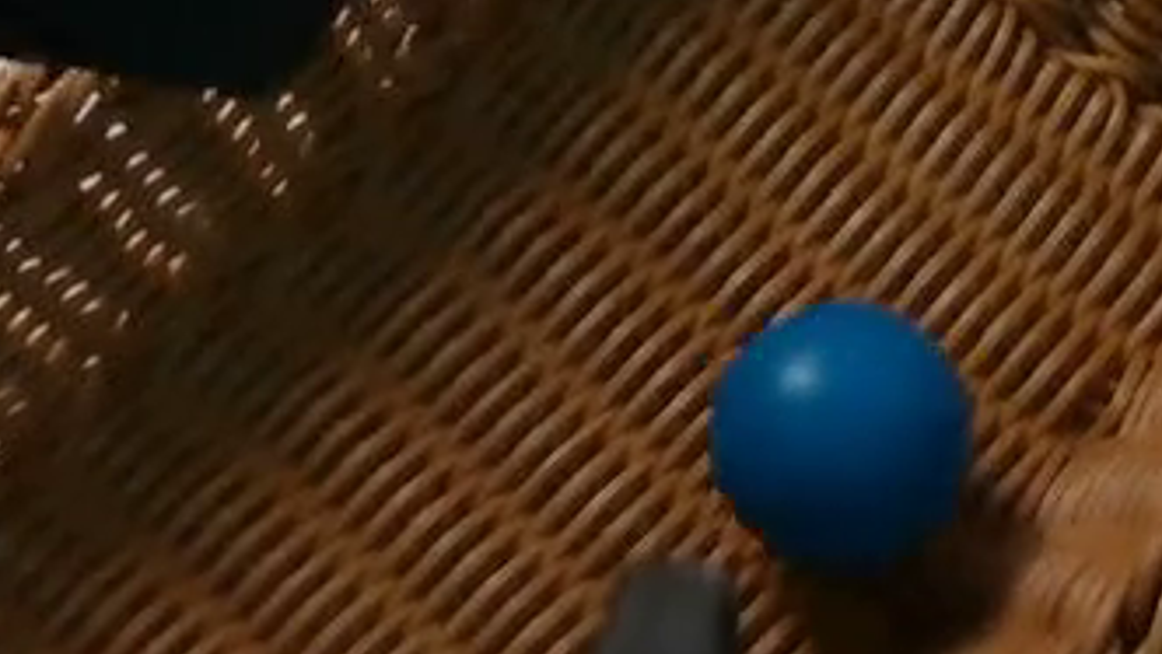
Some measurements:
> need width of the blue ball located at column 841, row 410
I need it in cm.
4.2 cm
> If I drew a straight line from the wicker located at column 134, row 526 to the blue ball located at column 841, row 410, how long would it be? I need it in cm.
12.8 cm
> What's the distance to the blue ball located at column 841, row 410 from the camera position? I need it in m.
0.343 m
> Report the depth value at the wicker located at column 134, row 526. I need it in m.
0.376 m
